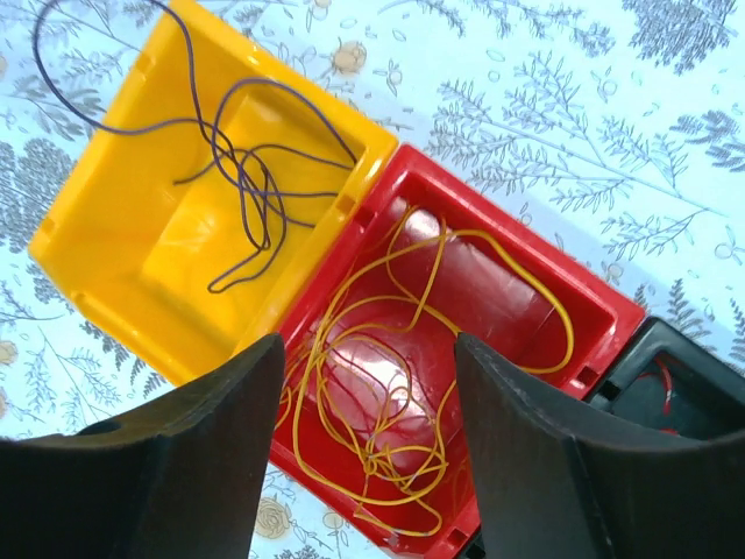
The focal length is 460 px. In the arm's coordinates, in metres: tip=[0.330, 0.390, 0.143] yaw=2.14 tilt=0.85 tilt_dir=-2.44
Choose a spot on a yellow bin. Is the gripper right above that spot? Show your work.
Yellow bin: at (133, 243)
Spot straight below the gripper: (403, 310)
Gap right in the image ≈ -0.158 m
Gap up in the image ≈ 0.039 m
Image right, in the arm's axes = (cos(yaw), sin(yaw)) = (cos(2.14), sin(2.14)) = (-0.539, 0.842)
Image up, in the arm's axes = (-sin(yaw), cos(yaw)) = (-0.842, -0.539)
Move = gap right · image right + gap up · image up = -0.158 · (-0.539, 0.842) + 0.039 · (-0.842, -0.539) = (0.052, -0.154) m
New position = tip + move = (0.330, 0.390) + (0.052, -0.154) = (0.382, 0.236) m
Distance to move = √(0.052² + (-0.154)²) = 0.163 m
Lined up (within 0.02 m)? 0.163 ≥ 0.02, so no
